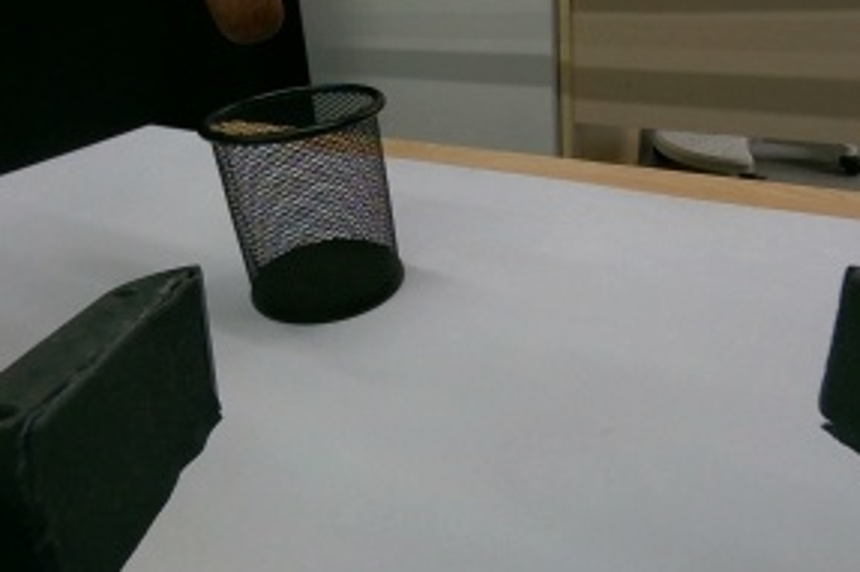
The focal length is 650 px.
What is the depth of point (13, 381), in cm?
6.1
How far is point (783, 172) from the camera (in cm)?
191.9
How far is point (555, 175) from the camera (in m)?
0.53
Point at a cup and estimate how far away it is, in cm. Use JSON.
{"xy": [298, 148], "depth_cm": 28.7}
